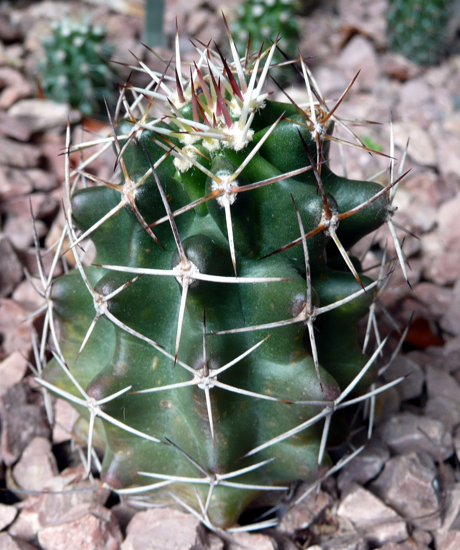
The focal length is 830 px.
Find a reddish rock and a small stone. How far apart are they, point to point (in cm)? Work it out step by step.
Reddish rock: at (35, 466), depth ≈ 24.0 cm
Small stone: at (410, 489), depth ≈ 22.7 cm
Difference across the image ≈ 10.5 cm
Depth difference = 24.0 - 22.7 = 1.3 cm
Straight-line distance = √(difference across the image² + depth difference²) = √(10.5² + 1.3²) = 10.6 cm
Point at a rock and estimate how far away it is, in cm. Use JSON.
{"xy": [56, 503], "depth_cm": 22.6}
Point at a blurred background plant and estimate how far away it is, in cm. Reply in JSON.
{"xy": [78, 67], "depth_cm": 37.8}
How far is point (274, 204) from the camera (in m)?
0.194
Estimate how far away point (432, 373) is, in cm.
26.9
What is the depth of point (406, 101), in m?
0.424
